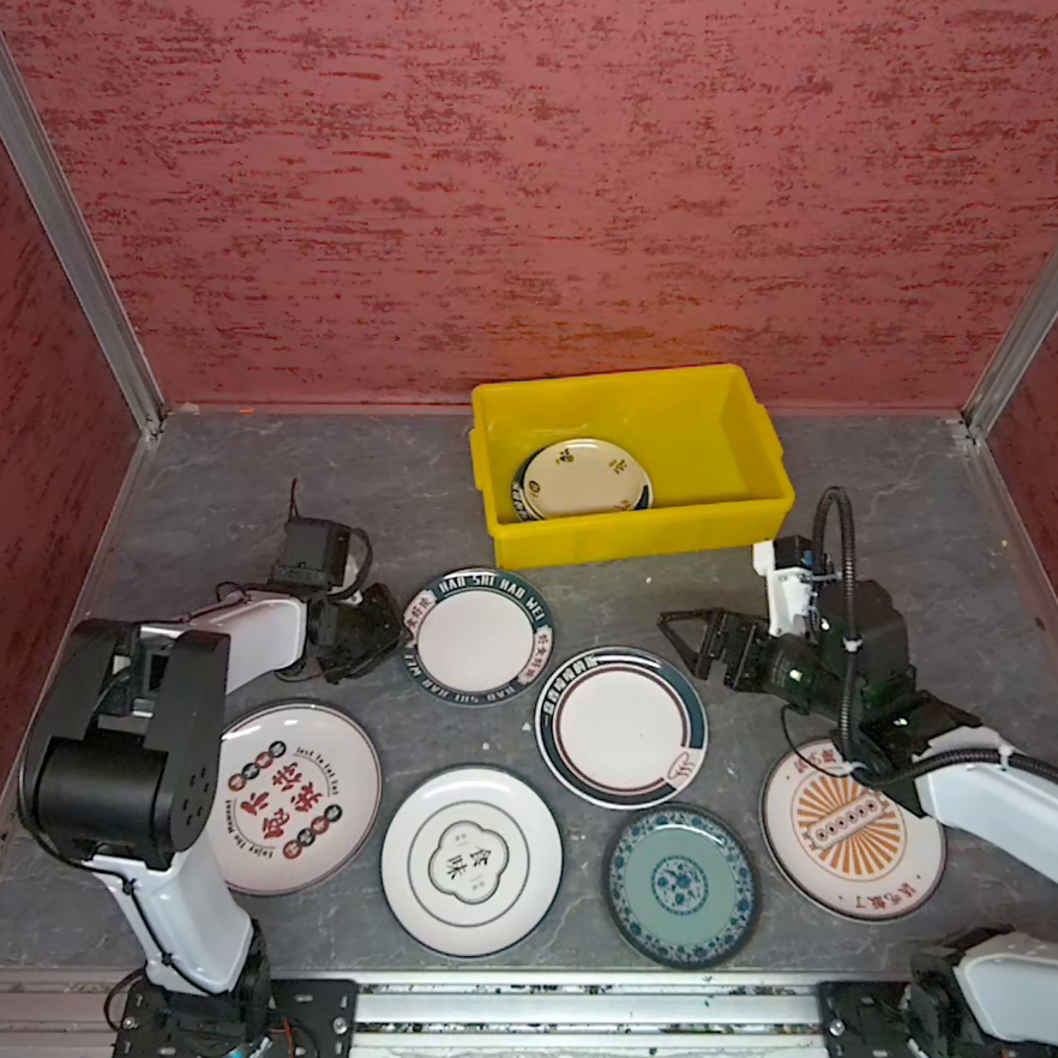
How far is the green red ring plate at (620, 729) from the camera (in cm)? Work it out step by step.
Actual span ~ 17.8 cm
Edge pixels: (560, 669), (680, 789)
Span in the image = sqrt((680 - 560)**2 + (789 - 669)**2) = 170 px
Focal length ~ 870 px
Depth = focal length * actual span / span in the image = 870 * 17.8 / 170 = 91.1 cm
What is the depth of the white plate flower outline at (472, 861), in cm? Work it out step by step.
Actual span ~ 17.7 cm
Edge pixels: (472, 763), (472, 959)
Span in the image = 959 - 763 = 196 px
Depth = focal length * actual span / span in the image = 870 * 17.7 / 196 = 78.6 cm
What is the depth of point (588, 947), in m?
0.799
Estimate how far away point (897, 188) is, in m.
1.015
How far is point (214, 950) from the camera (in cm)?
61.5
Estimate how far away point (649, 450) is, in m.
1.190
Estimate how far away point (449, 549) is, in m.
1.091
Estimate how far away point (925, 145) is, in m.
0.975
